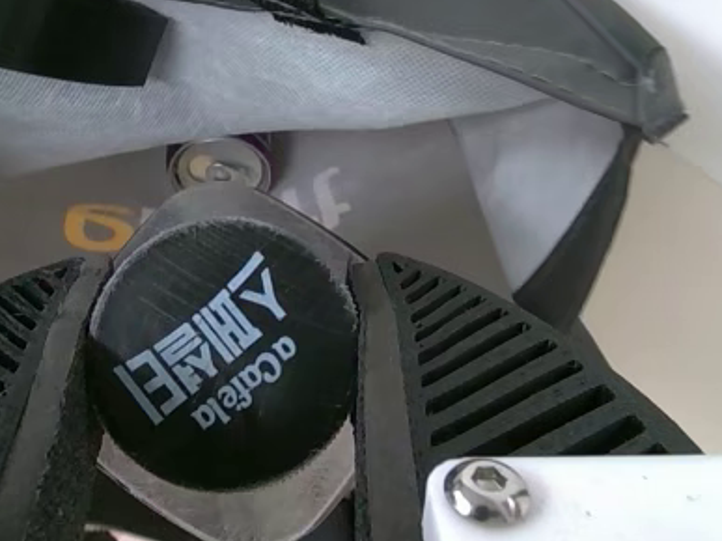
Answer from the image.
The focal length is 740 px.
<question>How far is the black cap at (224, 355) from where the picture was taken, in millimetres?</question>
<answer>About 98 mm.</answer>
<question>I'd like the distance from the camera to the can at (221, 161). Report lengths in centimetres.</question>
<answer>It's roughly 37.6 cm from the lens.</answer>
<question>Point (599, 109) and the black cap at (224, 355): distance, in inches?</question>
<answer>Roughly 4.2 in.</answer>
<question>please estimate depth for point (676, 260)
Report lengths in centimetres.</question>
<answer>About 42.3 cm from the camera.</answer>
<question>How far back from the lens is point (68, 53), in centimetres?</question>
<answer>It's 18.4 cm away.</answer>
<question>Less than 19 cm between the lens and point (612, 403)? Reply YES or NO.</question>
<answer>YES.</answer>
